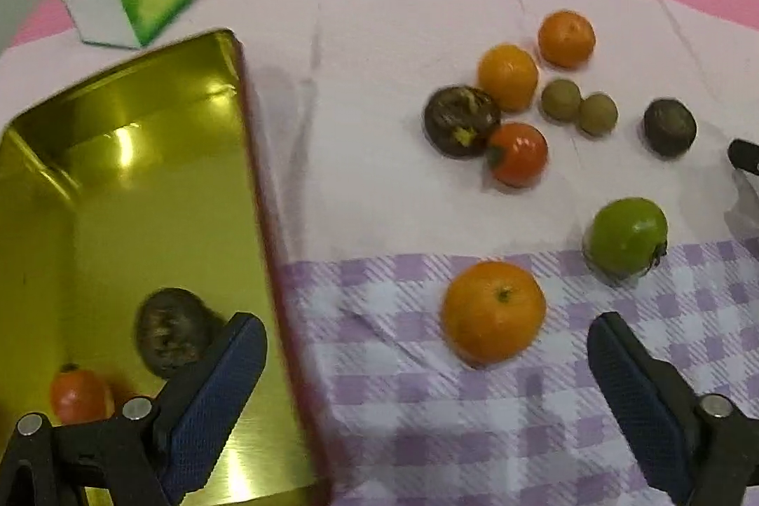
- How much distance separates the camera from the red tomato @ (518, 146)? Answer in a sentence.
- Looking through the camera, the red tomato @ (518, 146) is about 19.8 cm away.
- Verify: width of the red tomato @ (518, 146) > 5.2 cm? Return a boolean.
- false
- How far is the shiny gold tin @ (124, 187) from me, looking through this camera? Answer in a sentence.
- The distance between the lens and the shiny gold tin @ (124, 187) is 20.6 cm.
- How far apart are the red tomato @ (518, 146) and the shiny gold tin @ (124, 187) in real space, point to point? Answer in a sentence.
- The distance from the red tomato @ (518, 146) to the shiny gold tin @ (124, 187) is 21.8 cm.
